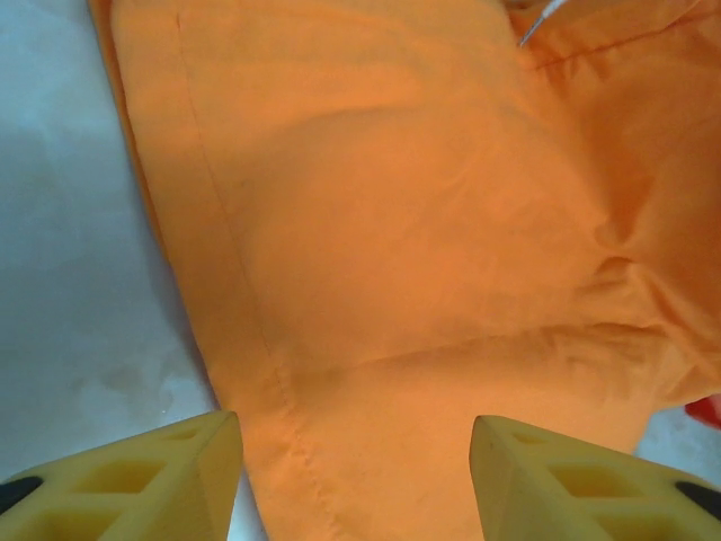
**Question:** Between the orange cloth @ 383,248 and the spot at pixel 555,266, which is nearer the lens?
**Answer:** The orange cloth @ 383,248 is closer.

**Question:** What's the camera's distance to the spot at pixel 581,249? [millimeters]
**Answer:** I'd say 283 millimeters.

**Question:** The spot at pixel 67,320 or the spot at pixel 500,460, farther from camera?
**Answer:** The spot at pixel 67,320 is farther.

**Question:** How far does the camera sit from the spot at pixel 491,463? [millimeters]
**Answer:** Roughly 81 millimeters.

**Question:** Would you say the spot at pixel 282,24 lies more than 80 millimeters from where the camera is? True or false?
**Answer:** true

